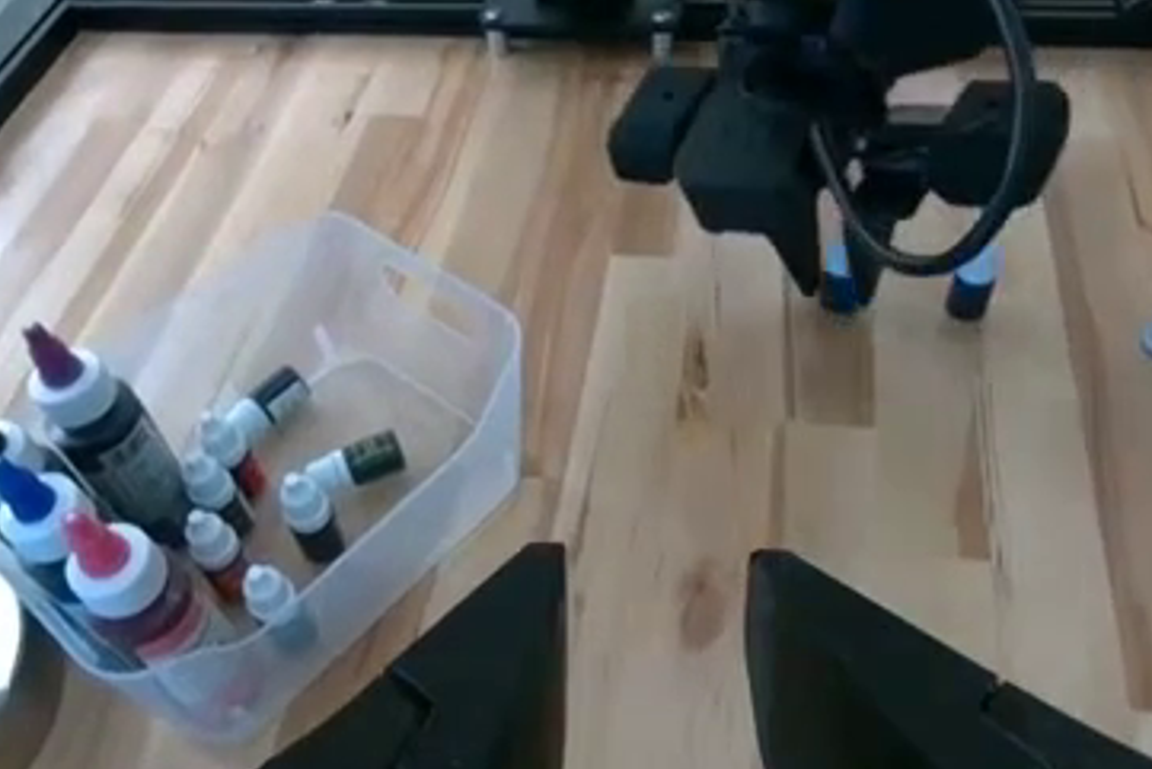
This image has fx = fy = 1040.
Is the bottle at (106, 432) less broad than 8 cm? Reply YES or NO.
=> YES
is the red nozzle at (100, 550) down or up from the bottle in the photo? one word answer
=> Down
